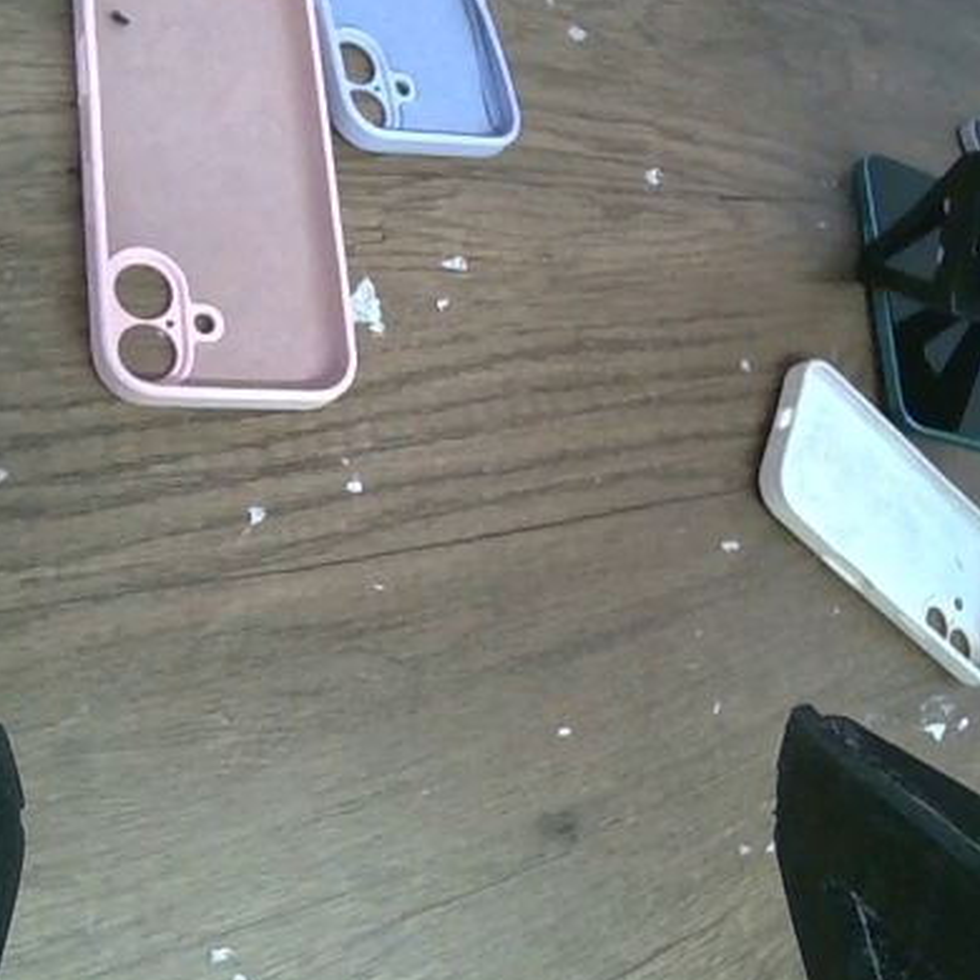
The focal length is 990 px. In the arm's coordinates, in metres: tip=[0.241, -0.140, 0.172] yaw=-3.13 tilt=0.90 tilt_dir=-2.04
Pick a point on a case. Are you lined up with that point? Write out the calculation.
Case: pixel (217, 272)
Going straight down, the gripper lands at: (45, 769)
Gap right in the image ≈ 0.034 m
Gap up in the image ≈ 0.136 m
Image right, in the arm's axes = (cos(yaw), sin(yaw)) = (cos(-3.13), sin(-3.13)) = (-1.000, -0.012)
Image up, in the arm's axes = (-sin(yaw), cos(yaw)) = (0.012, -1.000)
Move = gap right × image right + gap up × image up = 0.034 × (-1.000, -0.012) + 0.136 × (0.012, -1.000) = (-0.032, -0.136) m
New position = tip + move = (0.241, -0.140) + (-0.032, -0.136) = (0.209, -0.276) m
Length of the move = √((-0.032)² + (-0.136)²) = 0.140 m
Lined up (within 0.02 m)? 0.140 ≥ 0.02, so no
